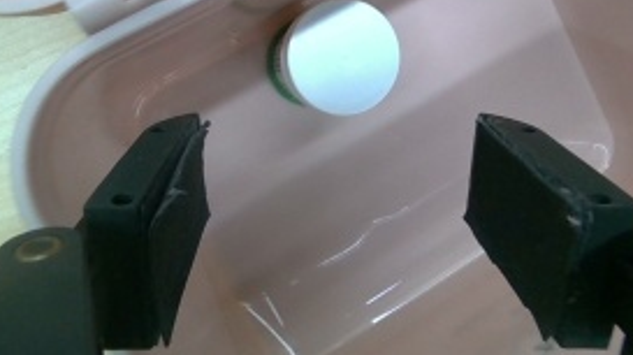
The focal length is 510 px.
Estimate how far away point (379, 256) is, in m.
0.236
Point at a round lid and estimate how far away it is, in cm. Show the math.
Pixel: (342, 42)
Endpoints: (284, 58), (399, 58)
Size in the image = 399 - 284 = 115 px
Actual size ≈ 4.0 cm
Distance from the camera = focal length × actual size / size in the image = 510 × 4.0 / 115 = 17.7 cm
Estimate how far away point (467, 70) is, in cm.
24.0
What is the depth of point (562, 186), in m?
0.075
